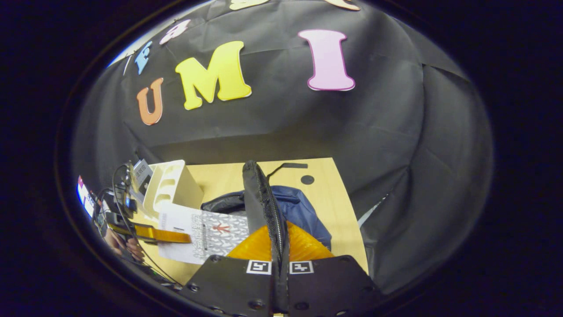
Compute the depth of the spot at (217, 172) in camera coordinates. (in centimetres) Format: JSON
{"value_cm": 70.2}
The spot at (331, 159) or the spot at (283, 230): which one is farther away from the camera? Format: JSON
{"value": "spot at (331, 159)"}
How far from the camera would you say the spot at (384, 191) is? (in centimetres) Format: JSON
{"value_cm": 69.1}
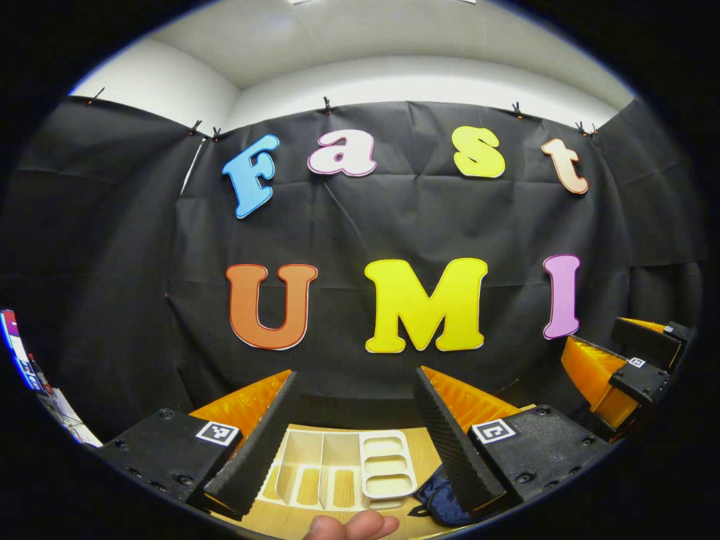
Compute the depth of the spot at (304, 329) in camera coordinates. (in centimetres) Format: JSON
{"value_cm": 63.1}
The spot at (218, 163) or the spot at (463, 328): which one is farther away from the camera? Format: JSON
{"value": "spot at (218, 163)"}
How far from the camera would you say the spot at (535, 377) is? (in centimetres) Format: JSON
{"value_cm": 56.3}
